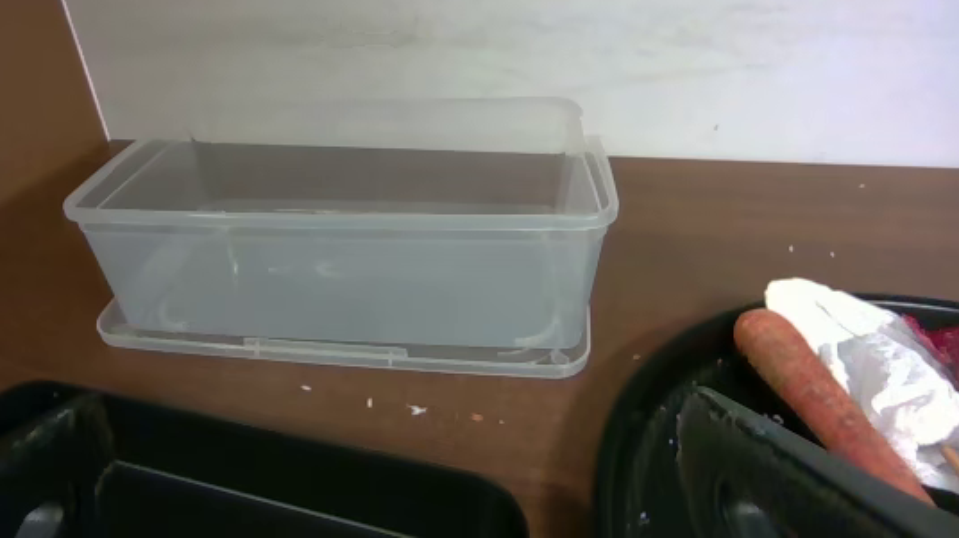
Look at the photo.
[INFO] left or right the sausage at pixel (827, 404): right
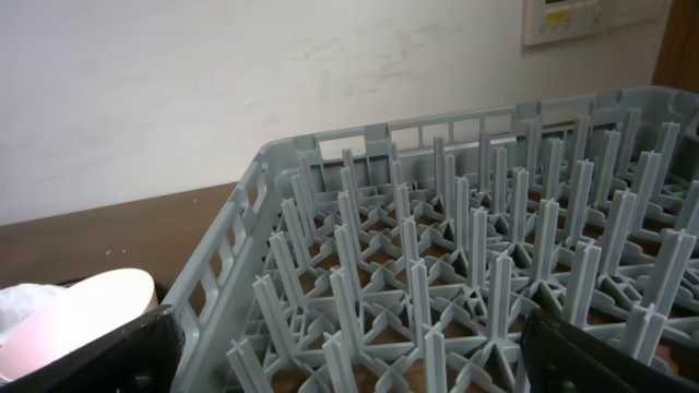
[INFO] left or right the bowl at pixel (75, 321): left
